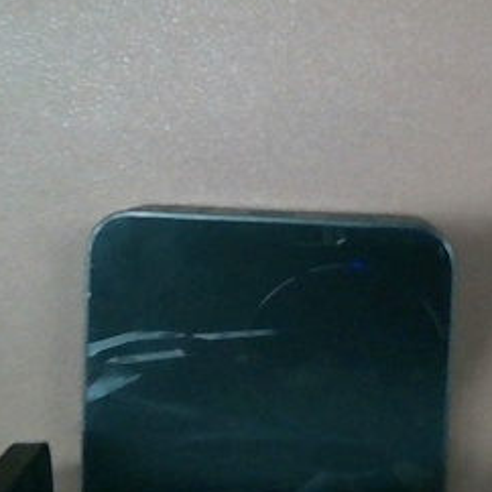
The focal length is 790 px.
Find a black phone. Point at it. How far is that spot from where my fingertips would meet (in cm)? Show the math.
Where the fingertips would meet: at (290, 468), depth ≈ 16.4 cm
Black phone: at (265, 383), depth ≈ 15.6 cm
Forward = object depth - fingertip depth = 15.6 - 16.4 = -0.8 cm
Right of the fingertips ≈ -0.5 cm
Down from the fingertips ≈ -2.0 cm
Total distance = √(forward² + right² + down²) = √((-0.8)² + (-0.5)² + (-2.0)²) = 2.2 cm
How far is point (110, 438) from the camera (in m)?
0.157
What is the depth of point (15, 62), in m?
0.172
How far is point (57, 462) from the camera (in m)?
0.172
